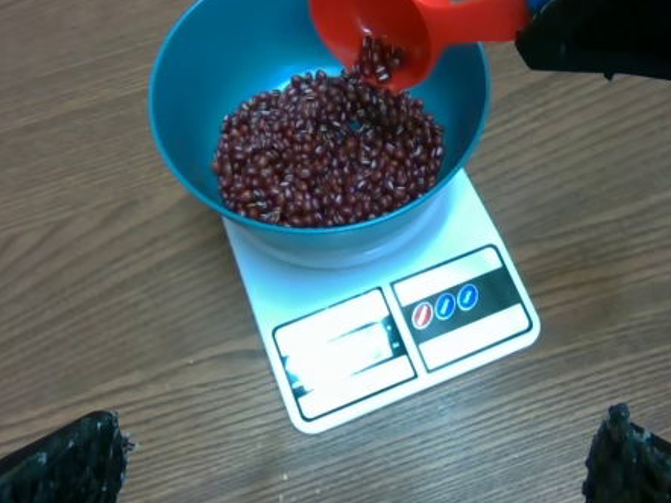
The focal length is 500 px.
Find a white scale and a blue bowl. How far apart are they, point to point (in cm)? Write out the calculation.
White scale: at (378, 327), depth: about 28.3 cm
Blue bowl: at (243, 43), depth: about 28.9 cm
Offset in the image plane: about 18.4 cm
Depth offset = 28.9 - 28.3 = 0.6 cm
Distance = sqrt(offset in the image plane^2 + depth offset^2) = sqrt(18.4^2 + 0.6^2) = 18.4 cm
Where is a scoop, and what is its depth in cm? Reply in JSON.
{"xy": [421, 22], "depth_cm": 21.0}
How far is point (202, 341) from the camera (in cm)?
30.2
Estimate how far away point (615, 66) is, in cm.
16.7
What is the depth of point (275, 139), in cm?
28.6
